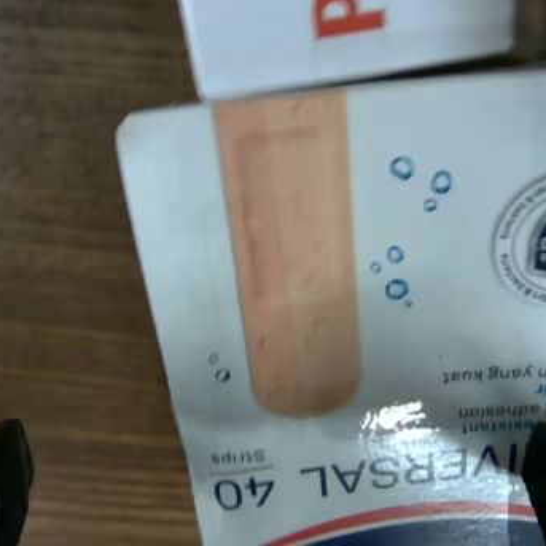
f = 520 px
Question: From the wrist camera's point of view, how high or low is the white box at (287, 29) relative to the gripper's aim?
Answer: up by 7.0 cm

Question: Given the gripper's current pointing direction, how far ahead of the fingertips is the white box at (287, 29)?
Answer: 2.1 cm

